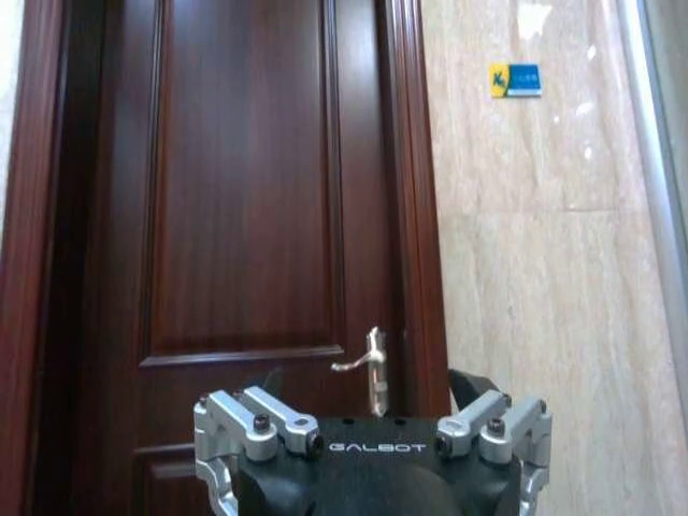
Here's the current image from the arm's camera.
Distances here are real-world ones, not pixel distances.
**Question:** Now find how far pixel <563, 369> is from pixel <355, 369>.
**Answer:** roughly 43.1 centimetres

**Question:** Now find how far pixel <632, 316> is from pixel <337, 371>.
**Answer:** roughly 63.8 centimetres

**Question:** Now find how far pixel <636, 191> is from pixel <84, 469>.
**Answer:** roughly 126.8 centimetres

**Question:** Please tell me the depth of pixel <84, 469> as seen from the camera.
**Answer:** roughly 70.2 centimetres

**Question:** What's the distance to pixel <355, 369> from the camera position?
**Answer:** roughly 77.6 centimetres

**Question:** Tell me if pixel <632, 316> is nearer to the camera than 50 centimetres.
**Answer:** no

